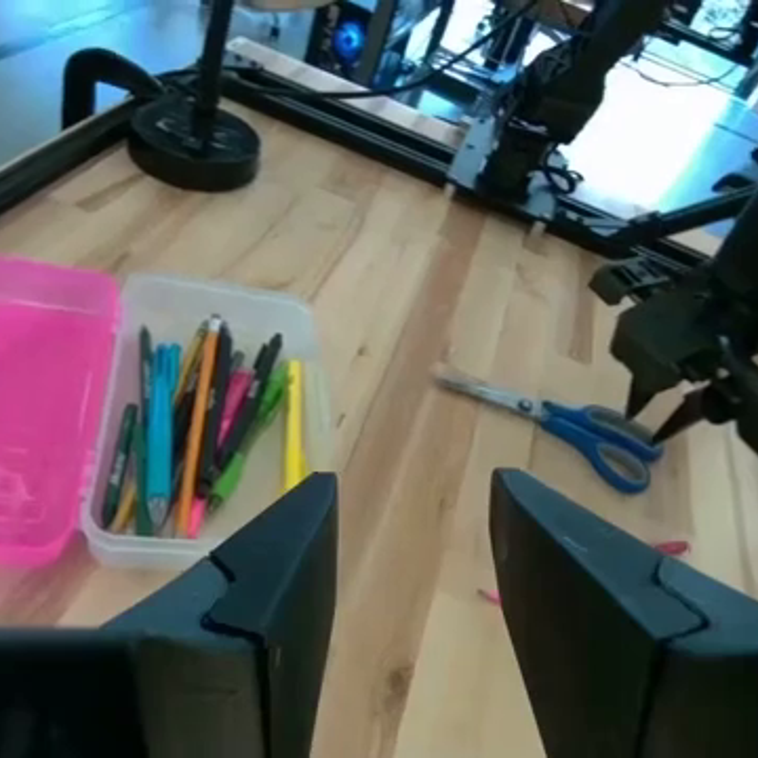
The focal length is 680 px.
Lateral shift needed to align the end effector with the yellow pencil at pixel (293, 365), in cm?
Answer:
5.5 centimeters left
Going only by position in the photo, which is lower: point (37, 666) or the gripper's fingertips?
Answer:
point (37, 666)
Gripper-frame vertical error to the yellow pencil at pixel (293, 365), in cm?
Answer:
9.5 centimeters down
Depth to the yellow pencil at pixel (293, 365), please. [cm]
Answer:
48.0 centimeters
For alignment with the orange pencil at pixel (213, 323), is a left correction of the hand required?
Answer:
yep
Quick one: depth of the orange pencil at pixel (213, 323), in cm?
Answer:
47.9 centimeters
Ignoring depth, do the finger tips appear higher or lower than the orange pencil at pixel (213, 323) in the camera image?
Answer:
lower
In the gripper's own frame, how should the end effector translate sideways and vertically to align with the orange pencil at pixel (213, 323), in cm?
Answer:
11.1 centimeters left; 6.7 centimeters down
